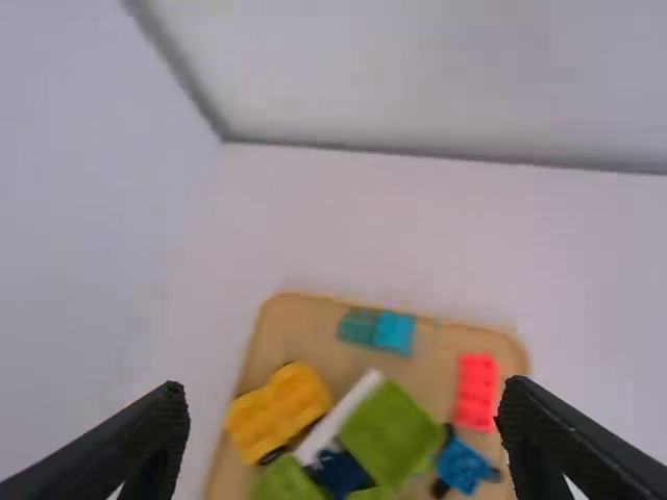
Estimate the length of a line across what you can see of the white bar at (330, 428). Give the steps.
Actual size ≈ 9.9 cm
Opposite edges: (300, 461), (382, 374)
Size in the image = √((382 − 300)² + (461 − 374)²) = 120 px
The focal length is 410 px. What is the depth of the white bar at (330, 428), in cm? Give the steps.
Distance = focal length × actual size / size in the image = 410 × 9.9 / 120 = 33.8 cm
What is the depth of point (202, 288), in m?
0.47
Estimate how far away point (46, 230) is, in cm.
33.6
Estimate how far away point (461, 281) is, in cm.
41.3
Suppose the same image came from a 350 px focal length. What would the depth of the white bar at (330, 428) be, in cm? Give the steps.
Distance = focal length × actual size / size in the image = 350 × 9.9 / 120 = 28.9 cm
